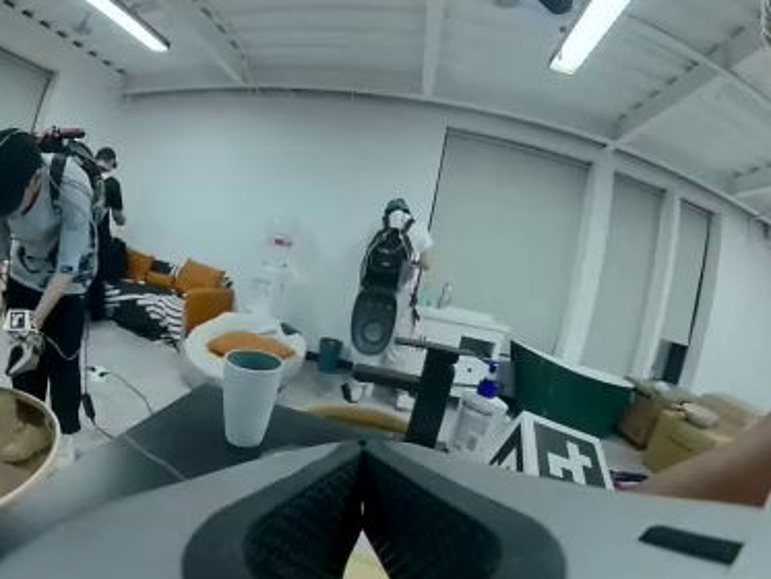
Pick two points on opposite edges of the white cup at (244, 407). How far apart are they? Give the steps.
Physical size ~ 13.5 cm
Edge pixels: (237, 446), (256, 352)
Apparent size = sqrt((256 - 237)**2 + (446 - 352)**2) = 96 px
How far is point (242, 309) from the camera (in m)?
3.192
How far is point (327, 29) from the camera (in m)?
2.171
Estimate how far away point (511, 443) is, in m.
0.178
